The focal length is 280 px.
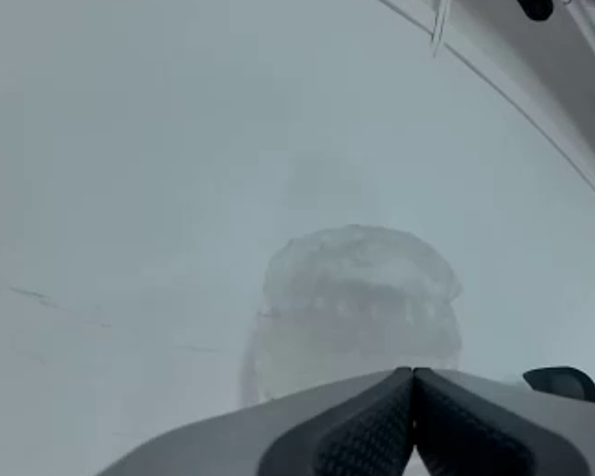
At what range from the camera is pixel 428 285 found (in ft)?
0.88

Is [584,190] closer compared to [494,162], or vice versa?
[494,162]

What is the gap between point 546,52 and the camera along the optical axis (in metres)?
0.97

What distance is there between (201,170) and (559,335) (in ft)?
3.95

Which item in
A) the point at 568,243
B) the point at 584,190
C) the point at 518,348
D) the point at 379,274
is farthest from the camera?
the point at 584,190

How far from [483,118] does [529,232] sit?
422 millimetres

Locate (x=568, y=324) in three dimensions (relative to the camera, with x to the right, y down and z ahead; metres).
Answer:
(1.021, 0.366, 0.709)

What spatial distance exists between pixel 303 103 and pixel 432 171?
13.11 inches

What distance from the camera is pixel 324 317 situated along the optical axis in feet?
0.85

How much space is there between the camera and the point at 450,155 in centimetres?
62.5

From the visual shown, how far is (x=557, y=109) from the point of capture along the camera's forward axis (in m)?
0.93

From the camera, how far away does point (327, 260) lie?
0.919 feet

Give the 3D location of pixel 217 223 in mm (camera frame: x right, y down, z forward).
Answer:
(-125, -22, 458)

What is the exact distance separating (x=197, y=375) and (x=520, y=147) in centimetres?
112.7

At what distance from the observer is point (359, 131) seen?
55.3cm

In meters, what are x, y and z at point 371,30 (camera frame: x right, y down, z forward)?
(0.151, -0.542, 0.608)

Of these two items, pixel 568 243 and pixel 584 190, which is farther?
pixel 584 190

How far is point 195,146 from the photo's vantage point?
0.47 m

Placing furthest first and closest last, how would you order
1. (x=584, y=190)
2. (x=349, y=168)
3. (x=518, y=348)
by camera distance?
(x=584, y=190), (x=518, y=348), (x=349, y=168)

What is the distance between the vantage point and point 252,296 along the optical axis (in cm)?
45.2

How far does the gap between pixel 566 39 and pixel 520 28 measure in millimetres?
287

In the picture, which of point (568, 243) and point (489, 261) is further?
point (568, 243)

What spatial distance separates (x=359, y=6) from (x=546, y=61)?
1.31 meters
